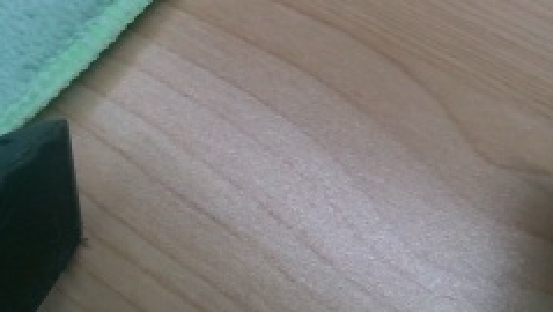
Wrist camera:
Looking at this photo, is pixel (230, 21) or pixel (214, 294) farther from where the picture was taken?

pixel (230, 21)

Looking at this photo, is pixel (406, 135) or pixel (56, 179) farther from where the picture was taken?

pixel (406, 135)

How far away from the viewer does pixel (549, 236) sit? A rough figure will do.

about 98mm

